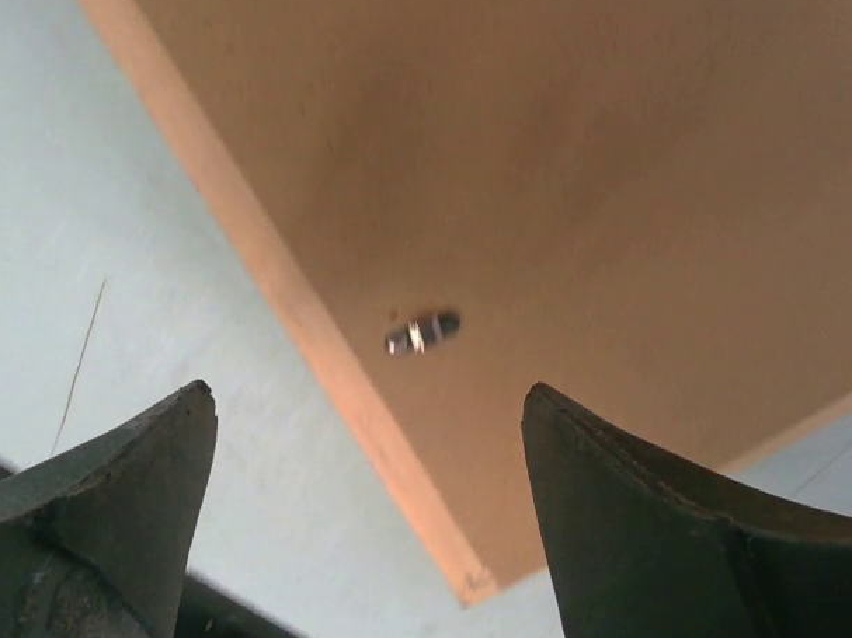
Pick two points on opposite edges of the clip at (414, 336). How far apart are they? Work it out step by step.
Physical span ≈ 2.4 cm
Opposite edges: (387, 351), (458, 314)
Apparent span = sqrt((458 - 387)^2 + (351 - 314)^2) = 80 px
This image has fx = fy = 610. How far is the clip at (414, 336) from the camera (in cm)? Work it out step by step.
Depth = focal length * physical span / apparent span = 610 * 2.4 / 80 = 18.3 cm
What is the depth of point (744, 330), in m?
0.20
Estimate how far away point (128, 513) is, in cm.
9.5
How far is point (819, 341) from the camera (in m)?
0.21
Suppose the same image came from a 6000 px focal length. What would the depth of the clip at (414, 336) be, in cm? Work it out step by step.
Depth = focal length * physical span / apparent span = 6000 * 2.4 / 80 = 180.0 cm
